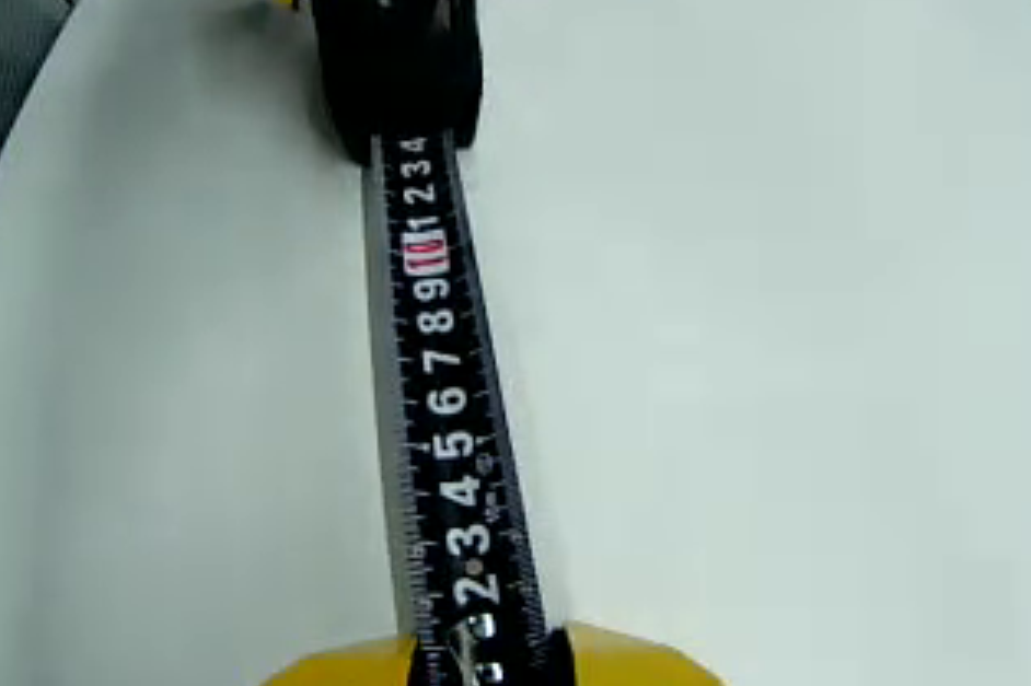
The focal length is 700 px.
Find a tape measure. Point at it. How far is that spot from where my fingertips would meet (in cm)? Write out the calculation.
Where the fingertips would meet: pixel (490, 630), depth ≈ 12.5 cm
Tape measure: pixel (461, 530), depth ≈ 12.9 cm
Forward = object depth - fingertip depth = 12.9 - 12.5 = 0.4 cm
Right of the fingertips ≈ -0.6 cm
Down from the fingertips ≈ -2.0 cm
Total distance = sqrt(forward^2 + right^2 + down^2) = sqrt(0.4^2 + (-0.6)^2 + (-2.0)^2) = 2.1 cm
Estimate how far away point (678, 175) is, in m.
0.191
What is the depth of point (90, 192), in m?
0.202
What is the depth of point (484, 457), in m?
0.137
